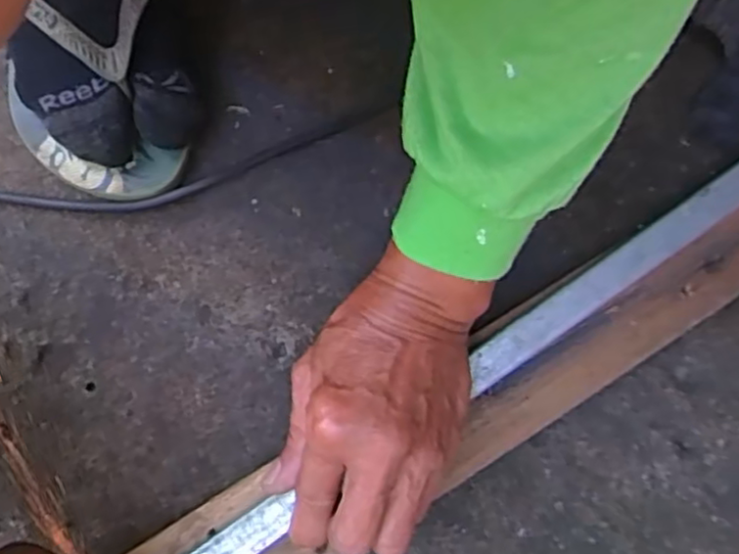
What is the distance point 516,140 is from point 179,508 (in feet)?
0.878

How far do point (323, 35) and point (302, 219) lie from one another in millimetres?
124

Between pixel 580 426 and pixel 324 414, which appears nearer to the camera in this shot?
pixel 324 414

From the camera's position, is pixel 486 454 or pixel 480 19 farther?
pixel 486 454

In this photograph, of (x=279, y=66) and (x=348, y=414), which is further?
(x=279, y=66)

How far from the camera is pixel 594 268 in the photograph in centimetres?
35.7

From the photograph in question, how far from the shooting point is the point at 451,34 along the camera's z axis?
0.250m

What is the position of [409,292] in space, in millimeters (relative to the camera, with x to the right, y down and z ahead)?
(19, 7, 313)

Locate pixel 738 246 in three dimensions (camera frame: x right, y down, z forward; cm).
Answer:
(21.0, -1.8, 38.1)

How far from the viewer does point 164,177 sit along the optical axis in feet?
1.266

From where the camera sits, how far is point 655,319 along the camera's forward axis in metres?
0.368

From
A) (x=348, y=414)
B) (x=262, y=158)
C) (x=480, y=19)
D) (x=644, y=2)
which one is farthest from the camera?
(x=262, y=158)

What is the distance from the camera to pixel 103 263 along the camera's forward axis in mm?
388

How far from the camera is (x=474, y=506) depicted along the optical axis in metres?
0.371

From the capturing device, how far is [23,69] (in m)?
0.377

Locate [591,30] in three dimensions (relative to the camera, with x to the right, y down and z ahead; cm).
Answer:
(7.4, -8.2, 21.7)

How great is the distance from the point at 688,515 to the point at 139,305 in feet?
1.078

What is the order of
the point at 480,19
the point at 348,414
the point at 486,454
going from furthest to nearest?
the point at 486,454 > the point at 348,414 > the point at 480,19

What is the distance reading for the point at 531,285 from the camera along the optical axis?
39.7 centimetres

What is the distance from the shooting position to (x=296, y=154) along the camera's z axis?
0.400 meters

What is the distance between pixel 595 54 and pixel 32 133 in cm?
32.1

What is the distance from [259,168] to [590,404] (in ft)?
0.782

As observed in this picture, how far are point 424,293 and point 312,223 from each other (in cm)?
11.3
